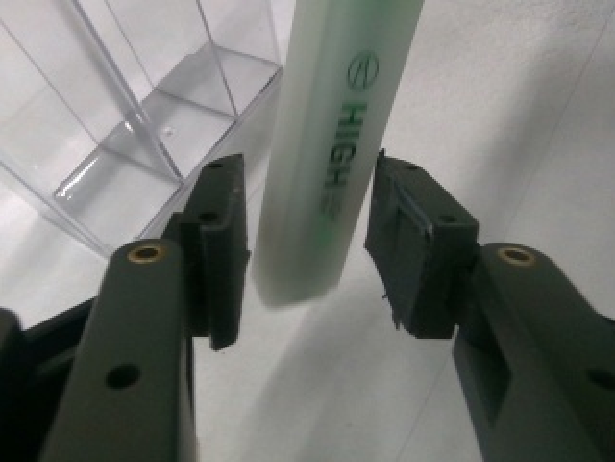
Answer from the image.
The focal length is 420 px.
How far is the point at (318, 376) from me, looking through this camera?
12.9 cm
For the log: distance between the point at (489, 85) and the point at (202, 154)?
12.9 cm
What's the depth of the point at (308, 141) in this frame?
7.8 cm
